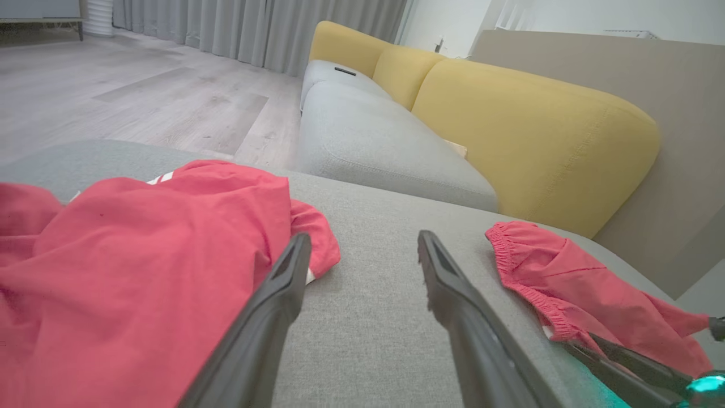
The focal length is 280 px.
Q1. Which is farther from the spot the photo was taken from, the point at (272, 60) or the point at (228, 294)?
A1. the point at (272, 60)

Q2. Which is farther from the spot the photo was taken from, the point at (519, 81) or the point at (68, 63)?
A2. the point at (68, 63)

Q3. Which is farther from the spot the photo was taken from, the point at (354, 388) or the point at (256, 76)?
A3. the point at (256, 76)

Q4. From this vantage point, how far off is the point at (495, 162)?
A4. 90.7 cm

